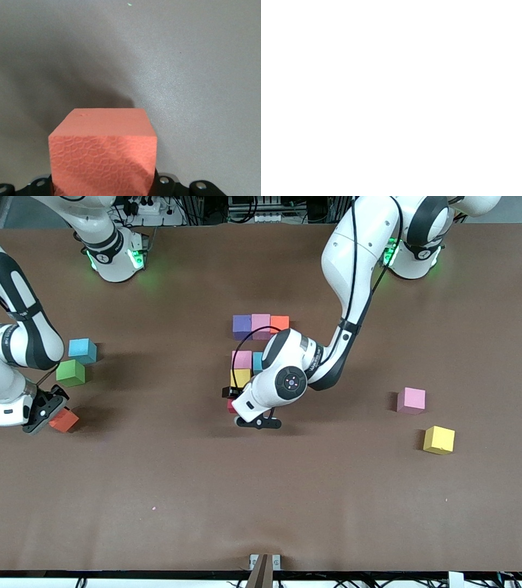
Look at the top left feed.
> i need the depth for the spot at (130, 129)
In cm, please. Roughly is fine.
Approx. 12 cm
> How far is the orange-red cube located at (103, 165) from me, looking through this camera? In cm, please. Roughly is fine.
Approx. 11 cm
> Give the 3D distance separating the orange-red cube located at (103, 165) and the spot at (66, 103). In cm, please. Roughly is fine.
Approx. 9 cm
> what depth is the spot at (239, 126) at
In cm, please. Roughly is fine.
Approx. 20 cm
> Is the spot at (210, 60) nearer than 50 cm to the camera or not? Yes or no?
Yes
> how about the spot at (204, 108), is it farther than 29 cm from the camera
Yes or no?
No
